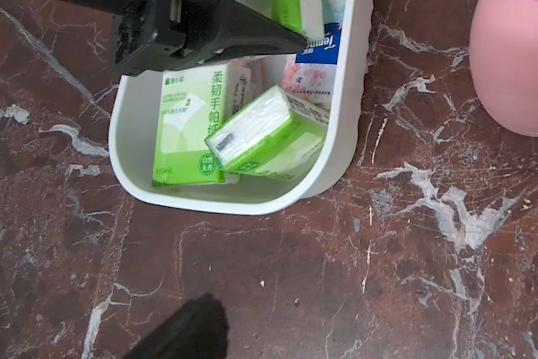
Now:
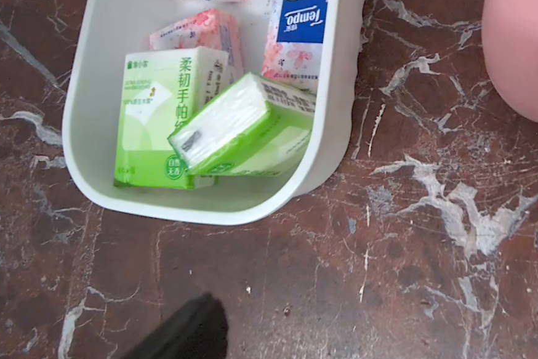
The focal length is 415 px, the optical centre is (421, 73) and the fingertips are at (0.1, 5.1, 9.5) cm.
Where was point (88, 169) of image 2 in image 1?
[130, 168]
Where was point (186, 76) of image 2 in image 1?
[217, 86]
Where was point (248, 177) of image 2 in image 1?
[267, 178]
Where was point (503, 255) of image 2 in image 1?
[489, 249]
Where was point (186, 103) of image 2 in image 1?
[217, 110]
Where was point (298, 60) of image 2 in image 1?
[313, 78]
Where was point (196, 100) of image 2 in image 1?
[226, 108]
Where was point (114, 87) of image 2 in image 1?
[153, 100]
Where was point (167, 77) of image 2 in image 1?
[201, 89]
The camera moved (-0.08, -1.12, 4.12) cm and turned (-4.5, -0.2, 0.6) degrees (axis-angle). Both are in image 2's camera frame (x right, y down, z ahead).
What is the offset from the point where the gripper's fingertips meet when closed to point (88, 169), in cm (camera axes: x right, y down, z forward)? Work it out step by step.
Same point in image 1: (130, 168)
Lens distortion: small
With the camera's turn undone = (130, 168) rotated by (4.5, 0.2, -0.6) degrees = (137, 137)
Shift in x = 137 - 88 = 49 px
Pixels from centre = 137 - 421 = -284 px
Depth = (focal length * move right - pixels from centre * move ahead) / shift = (415 * (-0.08) - (-284) * 4.12) / 49 = (-33.2 - (-1170.08)) / 49 = 1136.88 / 49 = 23.2 cm
Right of the camera: about -18.5 cm
Down from the camera: about 5.0 cm
Offset = (right, down, depth) - fingertips = (-18.5, 5.0, 23.2) - (0.1, 5.1, 9.5) = (-18.6, -0.1, 13.7) cm
Would the fingertips close on that exact spot? no
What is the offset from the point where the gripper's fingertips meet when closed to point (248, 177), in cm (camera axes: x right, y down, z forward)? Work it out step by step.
Same point in image 1: (267, 178)
Lens distortion: small
With the camera's turn undone = (267, 178) rotated by (4.5, 0.2, -0.6) degrees = (272, 145)
Shift in y = 145 - 177 = -32 px
Pixels from centre = 145 - 73 = 72 px
Depth = (focal length * move down - pixels from centre * move ahead) / shift = (415 * (-1.12) - 72 * 4.12) / (-32) = (-464.8 - 296.64) / (-32) = -761.44 / (-32) = 23.8 cm
Right of the camera: about -9.9 cm
Down from the camera: about 5.5 cm
Offset = (right, down, depth) - fingertips = (-9.9, 5.5, 23.8) - (0.1, 5.1, 9.5) = (-10.0, 0.4, 14.3) cm
Would the fingertips close on that exact spot? no
